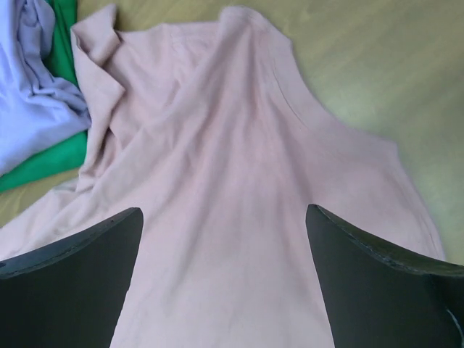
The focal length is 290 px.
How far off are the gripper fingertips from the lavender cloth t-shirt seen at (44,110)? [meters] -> 0.252 m
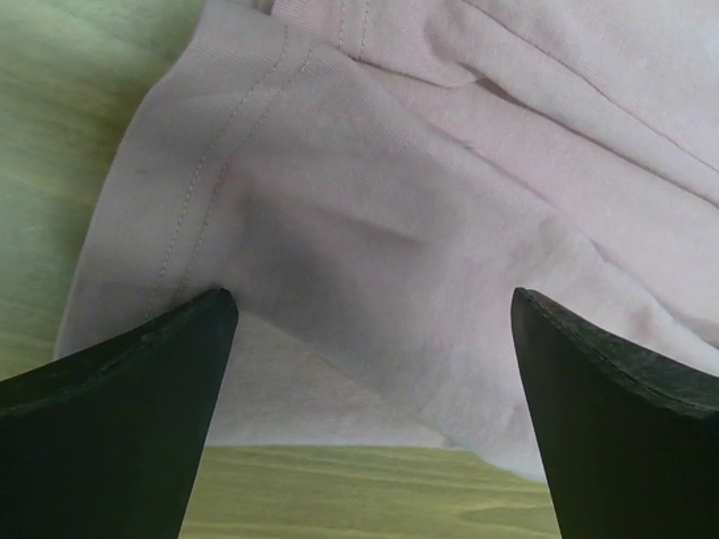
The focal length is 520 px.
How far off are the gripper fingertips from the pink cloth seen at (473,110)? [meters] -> 0.069 m
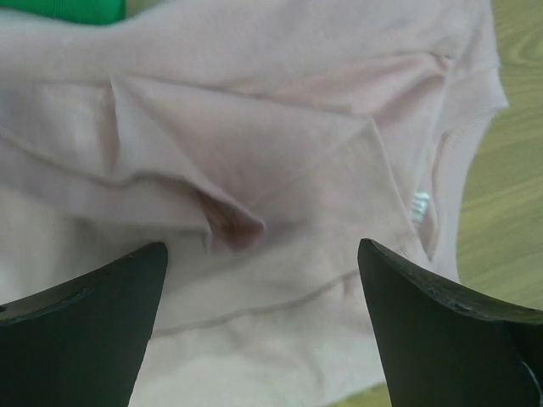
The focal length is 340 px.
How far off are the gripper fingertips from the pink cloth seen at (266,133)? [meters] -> 0.054 m
